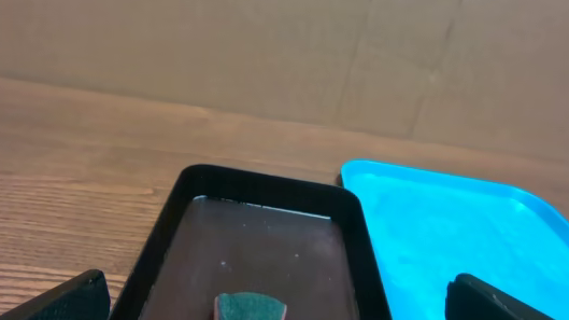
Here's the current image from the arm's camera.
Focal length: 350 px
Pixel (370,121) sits 63.4 cm from the camera.
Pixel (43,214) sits 32.1 cm from the camera.
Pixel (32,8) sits 51.3 cm from the camera.
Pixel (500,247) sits 40.9 cm from the camera.
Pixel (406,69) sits 59.2 cm from the camera.
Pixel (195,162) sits 44.7 cm from the camera.
